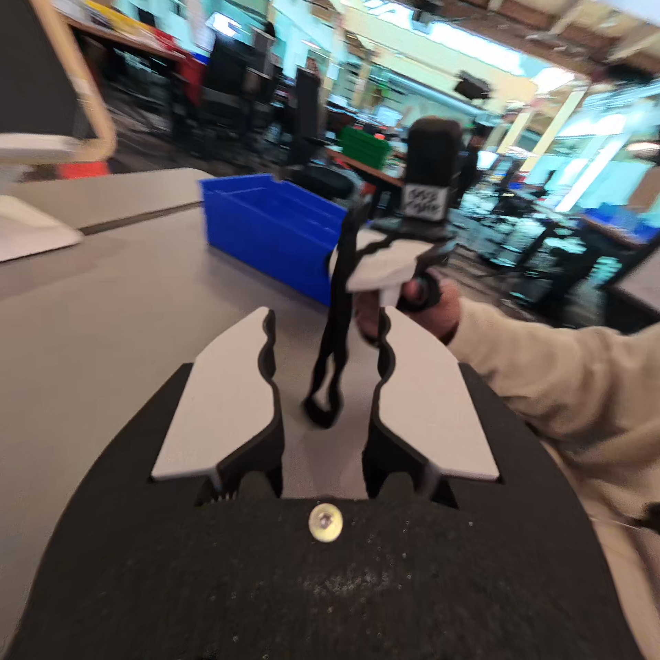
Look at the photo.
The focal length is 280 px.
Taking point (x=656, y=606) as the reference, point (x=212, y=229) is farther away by 0.24 m.
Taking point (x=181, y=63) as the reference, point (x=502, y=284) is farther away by 0.77 m.
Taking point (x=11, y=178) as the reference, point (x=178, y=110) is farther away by 2.43 m.
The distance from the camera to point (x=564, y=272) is 2.58 m.
